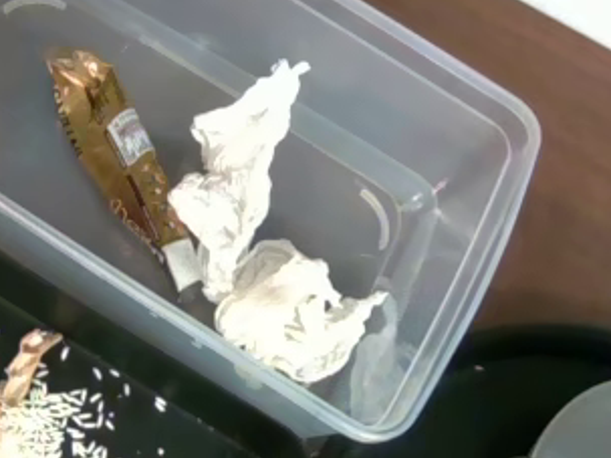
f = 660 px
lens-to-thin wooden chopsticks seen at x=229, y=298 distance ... Thin wooden chopsticks not visible
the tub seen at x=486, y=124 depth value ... 13.7 inches
